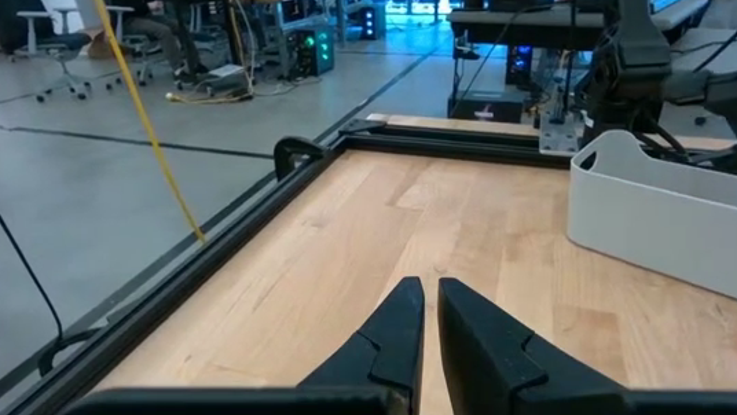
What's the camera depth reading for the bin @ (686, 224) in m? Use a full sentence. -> The range from the camera to the bin @ (686, 224) is 0.354 meters.
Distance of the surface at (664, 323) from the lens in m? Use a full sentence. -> Looking through the camera, the surface at (664, 323) is about 0.334 meters away.
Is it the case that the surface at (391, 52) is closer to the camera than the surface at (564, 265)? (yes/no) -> no
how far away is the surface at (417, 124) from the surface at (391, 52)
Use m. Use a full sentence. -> A straight line from the surface at (391, 52) to the surface at (417, 124) would be 4.635 meters long.
